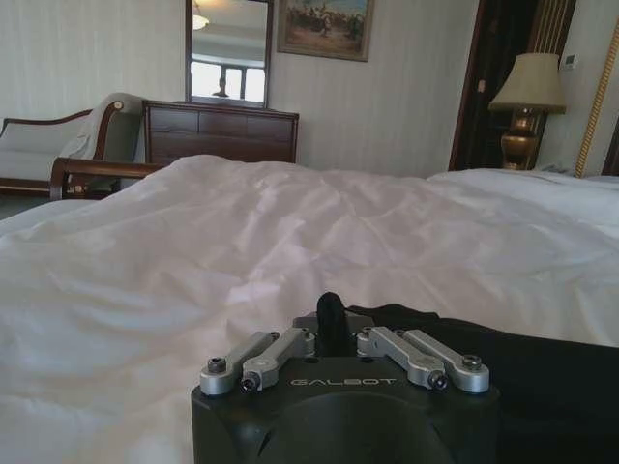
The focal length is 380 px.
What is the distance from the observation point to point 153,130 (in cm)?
284.5

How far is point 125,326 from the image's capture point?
0.300 m

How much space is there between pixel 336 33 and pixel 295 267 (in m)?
3.373

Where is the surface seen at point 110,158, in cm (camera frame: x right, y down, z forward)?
(-144.6, -57.2, 274.2)

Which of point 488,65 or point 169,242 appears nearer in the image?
point 169,242

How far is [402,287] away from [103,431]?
29.7 cm

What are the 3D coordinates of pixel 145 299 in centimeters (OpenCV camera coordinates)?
(-14.7, 5.5, 33.8)

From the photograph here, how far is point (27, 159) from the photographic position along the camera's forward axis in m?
2.682

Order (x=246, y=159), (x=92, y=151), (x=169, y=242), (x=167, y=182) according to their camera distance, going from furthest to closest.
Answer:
(x=246, y=159), (x=92, y=151), (x=167, y=182), (x=169, y=242)

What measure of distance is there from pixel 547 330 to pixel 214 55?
133.66 inches

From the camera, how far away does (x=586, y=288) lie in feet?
1.624

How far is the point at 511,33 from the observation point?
320.1 cm

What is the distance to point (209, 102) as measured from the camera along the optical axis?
326.6 centimetres

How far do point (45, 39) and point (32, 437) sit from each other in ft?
12.398

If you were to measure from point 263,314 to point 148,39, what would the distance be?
346.9cm

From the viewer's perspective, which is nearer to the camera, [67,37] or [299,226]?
[299,226]

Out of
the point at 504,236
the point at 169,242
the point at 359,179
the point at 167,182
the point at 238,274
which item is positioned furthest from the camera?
the point at 359,179

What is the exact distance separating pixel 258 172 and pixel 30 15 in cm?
301.1

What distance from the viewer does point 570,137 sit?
91.00 inches

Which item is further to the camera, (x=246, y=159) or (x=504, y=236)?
(x=246, y=159)

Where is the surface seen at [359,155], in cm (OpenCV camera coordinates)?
(45.4, -77.6, 361.5)

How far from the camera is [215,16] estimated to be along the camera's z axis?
3.084m

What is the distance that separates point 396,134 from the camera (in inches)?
142.14
